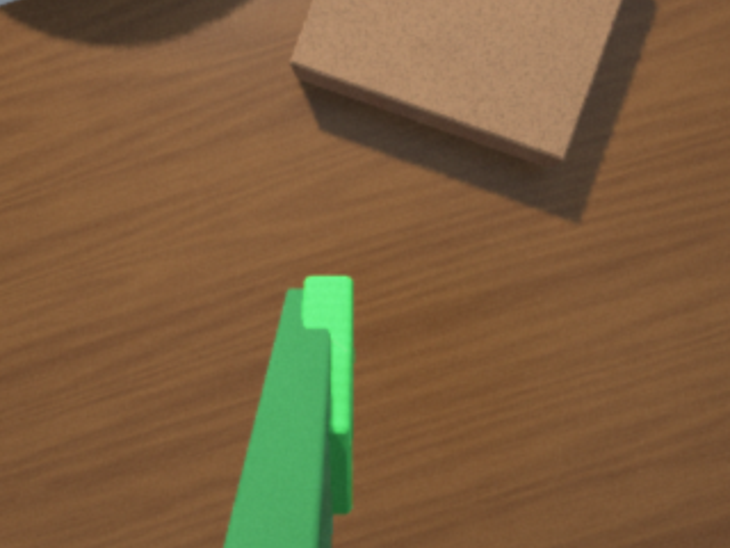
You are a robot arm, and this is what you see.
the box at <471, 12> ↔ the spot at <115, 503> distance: 19 cm
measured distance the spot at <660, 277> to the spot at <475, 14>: 10 cm
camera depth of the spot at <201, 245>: 23 cm
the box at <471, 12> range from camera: 21 cm
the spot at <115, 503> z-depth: 23 cm
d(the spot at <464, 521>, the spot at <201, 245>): 12 cm
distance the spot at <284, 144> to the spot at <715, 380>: 15 cm
